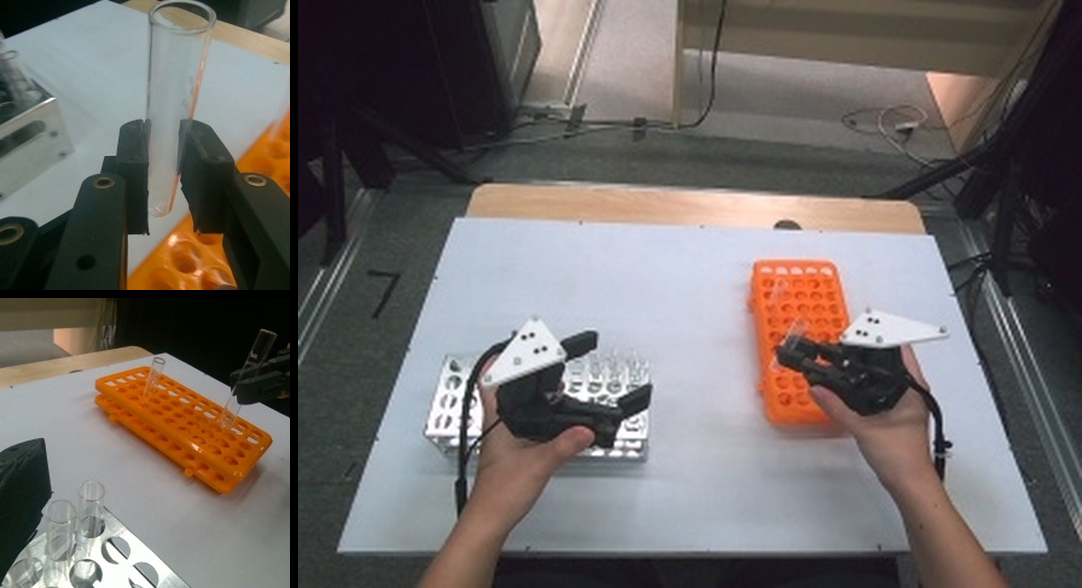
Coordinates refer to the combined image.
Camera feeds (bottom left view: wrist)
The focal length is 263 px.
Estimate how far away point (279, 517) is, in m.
0.316
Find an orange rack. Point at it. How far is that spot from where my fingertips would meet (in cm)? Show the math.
Where the fingertips would meet: at (173, 447), depth ≈ 11.2 cm
Orange rack: at (183, 425), depth ≈ 34.0 cm
Ahead = object depth − fingertip depth = 34.0 − 11.2 = 22.8 cm
Right of the fingertips ≈ 3.3 cm
Down from the fingertips ≈ -2.5 cm
Straight-line distance = √(ahead² + right² + down²) = √(22.8² + 3.3² + (-2.5)²) = 23.2 cm
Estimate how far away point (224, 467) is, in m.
0.294
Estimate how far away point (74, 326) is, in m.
1.726
